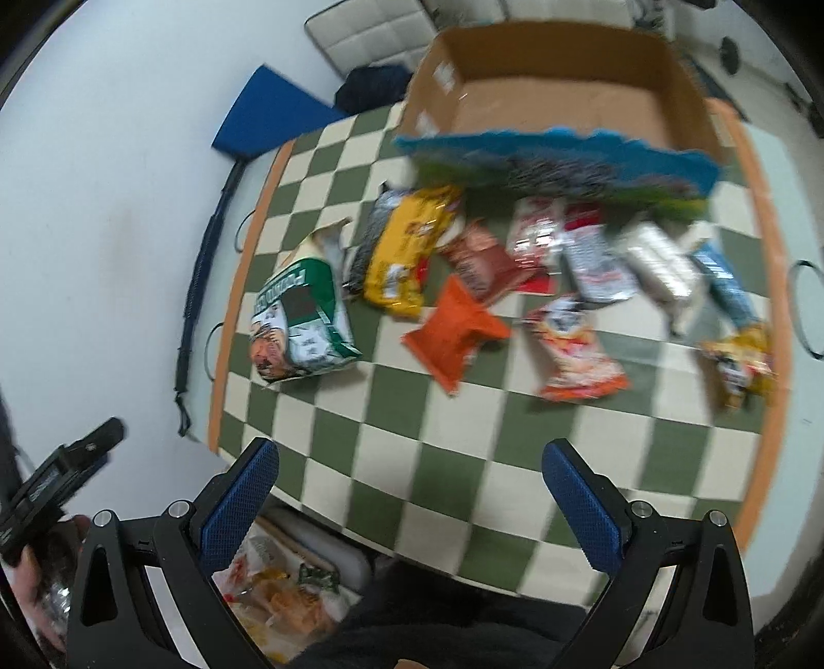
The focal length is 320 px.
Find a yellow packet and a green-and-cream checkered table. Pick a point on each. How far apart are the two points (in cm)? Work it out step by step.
Yellow packet: at (407, 252), depth: about 32.5 cm
Green-and-cream checkered table: at (464, 453), depth: about 31.1 cm
Gap across the image: about 21.6 cm
Depth gap = 32.5 - 31.1 = 1.4 cm
Straight-line distance = sqrt(gap across the image^2 + depth gap^2) = sqrt(21.6^2 + 1.4^2) = 21.6 cm
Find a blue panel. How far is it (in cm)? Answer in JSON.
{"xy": [278, 108], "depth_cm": 60.6}
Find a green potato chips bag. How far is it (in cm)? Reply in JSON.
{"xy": [299, 319], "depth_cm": 32.3}
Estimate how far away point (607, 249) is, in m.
0.266
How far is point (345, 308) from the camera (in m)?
0.401
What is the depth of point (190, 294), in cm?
58.1
